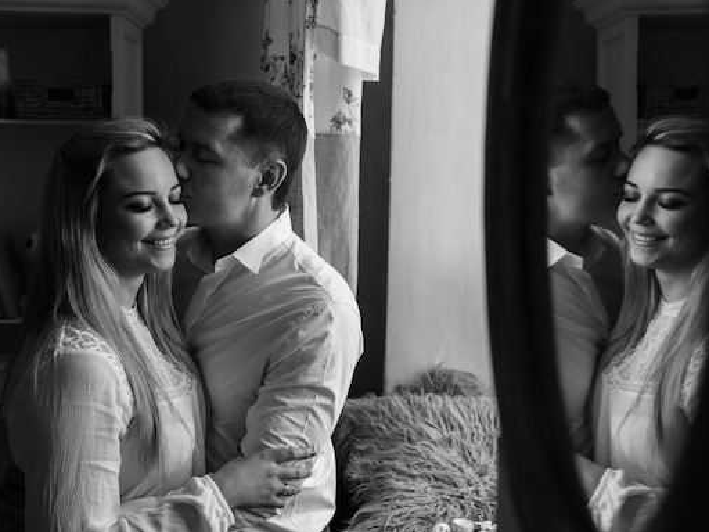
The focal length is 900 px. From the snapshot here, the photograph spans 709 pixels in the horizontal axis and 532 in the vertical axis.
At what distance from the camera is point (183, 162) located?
137cm

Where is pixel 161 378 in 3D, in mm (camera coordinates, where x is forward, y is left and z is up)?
(1176, 251, -147)

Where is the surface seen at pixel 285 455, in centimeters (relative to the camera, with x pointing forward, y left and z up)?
(129, 10, -27)

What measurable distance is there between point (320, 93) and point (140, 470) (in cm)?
107

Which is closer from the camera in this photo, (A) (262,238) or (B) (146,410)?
(B) (146,410)

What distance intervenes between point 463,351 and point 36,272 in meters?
1.33

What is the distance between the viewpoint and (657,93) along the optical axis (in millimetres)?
234

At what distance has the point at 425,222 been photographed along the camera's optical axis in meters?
2.28

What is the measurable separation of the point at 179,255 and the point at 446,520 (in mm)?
694

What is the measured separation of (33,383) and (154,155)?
355 millimetres

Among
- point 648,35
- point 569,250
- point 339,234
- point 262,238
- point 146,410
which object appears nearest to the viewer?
point 648,35

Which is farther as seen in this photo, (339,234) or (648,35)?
(339,234)

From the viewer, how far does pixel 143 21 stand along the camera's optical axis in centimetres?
233

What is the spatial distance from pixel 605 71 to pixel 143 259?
3.35ft

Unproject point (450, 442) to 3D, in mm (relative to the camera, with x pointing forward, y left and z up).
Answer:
(1799, -193, -354)

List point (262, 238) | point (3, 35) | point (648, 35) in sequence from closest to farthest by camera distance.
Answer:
point (648, 35), point (262, 238), point (3, 35)

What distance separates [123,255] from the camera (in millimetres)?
1232

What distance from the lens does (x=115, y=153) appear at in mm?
1234

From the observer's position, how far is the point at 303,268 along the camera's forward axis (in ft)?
4.50

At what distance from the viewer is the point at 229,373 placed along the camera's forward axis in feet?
4.25

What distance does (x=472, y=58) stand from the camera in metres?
2.26

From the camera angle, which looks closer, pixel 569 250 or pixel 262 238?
pixel 569 250

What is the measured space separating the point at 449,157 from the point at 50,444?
141 cm
